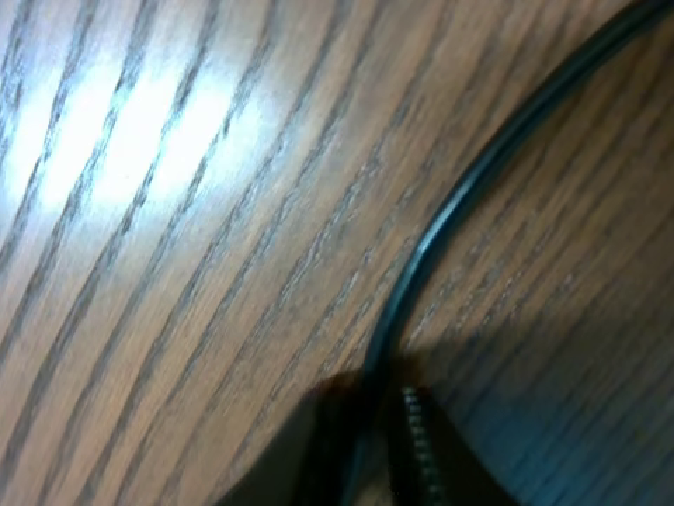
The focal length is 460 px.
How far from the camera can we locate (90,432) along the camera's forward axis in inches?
4.00

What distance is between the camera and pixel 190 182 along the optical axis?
0.286ft

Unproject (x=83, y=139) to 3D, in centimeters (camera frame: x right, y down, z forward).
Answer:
(-4.6, -2.1, 8.7)

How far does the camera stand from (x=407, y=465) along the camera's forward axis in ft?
0.263

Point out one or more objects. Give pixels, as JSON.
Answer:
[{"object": "thin black cable", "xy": [479, 167]}]

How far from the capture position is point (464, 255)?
0.087m

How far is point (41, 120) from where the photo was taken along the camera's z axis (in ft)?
0.283

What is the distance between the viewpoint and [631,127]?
79 millimetres

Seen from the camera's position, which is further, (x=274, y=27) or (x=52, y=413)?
(x=52, y=413)

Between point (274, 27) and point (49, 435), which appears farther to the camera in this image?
point (49, 435)

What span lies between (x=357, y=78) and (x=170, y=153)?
3.7cm

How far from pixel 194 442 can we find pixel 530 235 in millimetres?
82

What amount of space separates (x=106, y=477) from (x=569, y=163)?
0.385ft

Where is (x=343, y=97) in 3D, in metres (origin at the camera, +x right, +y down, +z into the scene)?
(0.001, -0.028, 0.082)

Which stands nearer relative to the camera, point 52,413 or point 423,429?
point 423,429

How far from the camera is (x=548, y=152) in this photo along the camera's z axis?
0.267 ft

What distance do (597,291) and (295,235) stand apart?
0.199ft

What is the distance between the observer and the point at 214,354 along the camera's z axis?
95mm
